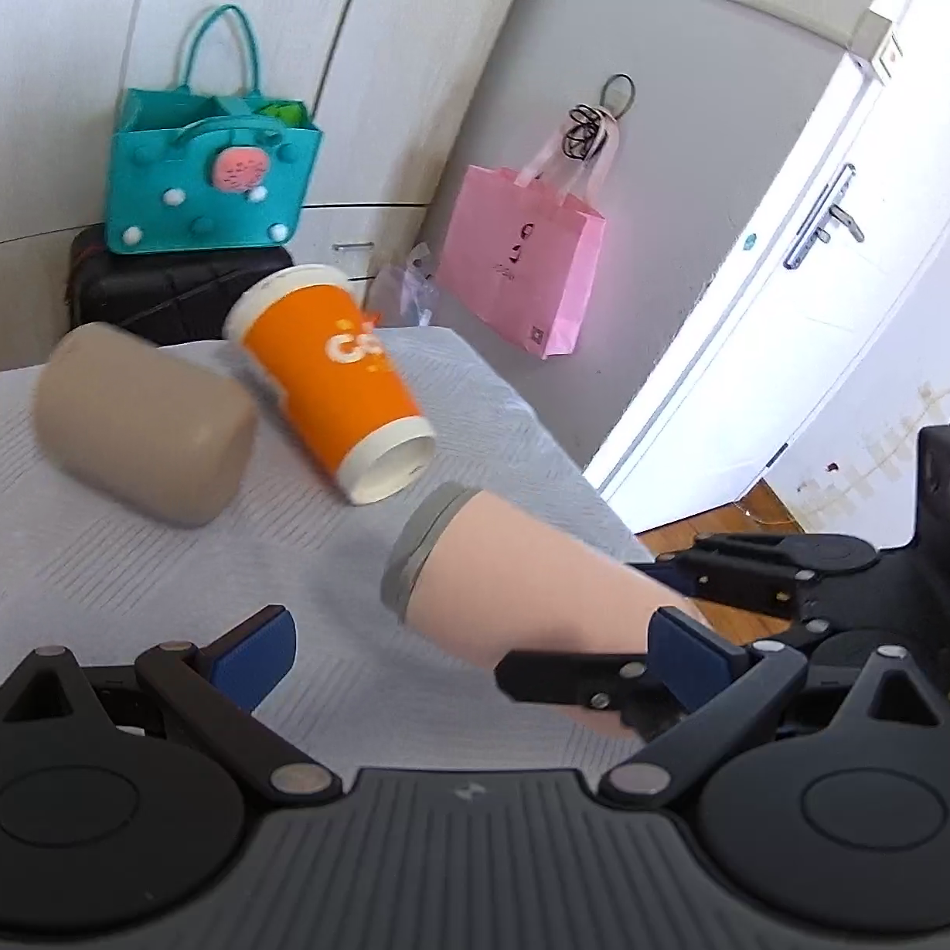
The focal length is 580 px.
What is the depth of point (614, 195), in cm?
84.2
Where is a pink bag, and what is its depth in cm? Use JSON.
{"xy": [521, 249], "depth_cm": 93.3}
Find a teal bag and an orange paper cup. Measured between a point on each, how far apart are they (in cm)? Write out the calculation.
Teal bag: pixel (203, 172), depth ~ 62.6 cm
Orange paper cup: pixel (297, 322), depth ~ 31.4 cm
Difference across the image ~ 39.6 cm
Depth difference = 62.6 - 31.4 = 31.2 cm
Distance = sqrt(difference across the image**2 + depth difference**2) = sqrt(39.6**2 + 31.2**2) = 50.4 cm
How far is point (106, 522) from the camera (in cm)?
25.5
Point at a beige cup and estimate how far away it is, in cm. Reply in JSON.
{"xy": [134, 420], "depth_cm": 23.2}
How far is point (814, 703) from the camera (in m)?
0.081
